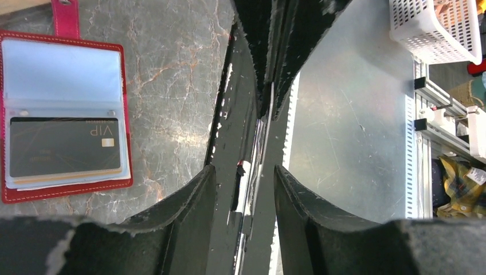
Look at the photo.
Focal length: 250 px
In order to be centred horizontally, the dark card would have to be shifted to the right.
With respect to the fingertips, the red card holder @ (12, 196) shows up on the left side of the frame.
The vertical direction in the picture that takes the dark card to the red card holder @ (12, 196) is down.
